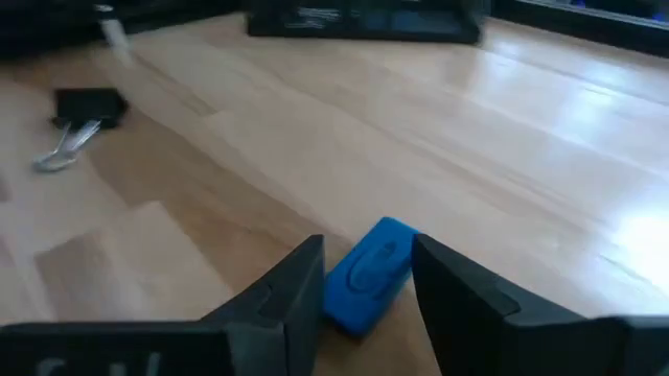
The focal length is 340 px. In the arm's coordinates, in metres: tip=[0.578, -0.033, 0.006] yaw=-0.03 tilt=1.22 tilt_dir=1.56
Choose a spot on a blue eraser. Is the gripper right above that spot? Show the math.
Blue eraser: pixel (368, 274)
Spot straight below the gripper: (374, 250)
Error right in the picture: about -0.003 m
Error up in the picture: about -0.009 m
Picture right, in the arm's axes = (cos(yaw), sin(yaw)) = (cos(-0.03), sin(-0.03)) = (1.000, -0.030)
Picture up, in the arm's axes = (-sin(yaw), cos(yaw)) = (0.030, 1.000)
Move = error right * picture right + error up * picture up = -0.003 * (1.000, -0.030) + (-0.009) * (0.030, 1.000) = (-0.003, -0.009) m
Goal = tip + move = (0.578, -0.033) + (-0.003, -0.009) = (0.575, -0.042) m
Distance to move = sqrt((-0.003)^2 + (-0.009)^2) = 0.009 m
Lined up (within 0.02 m)? 0.009 < 0.02, so yes
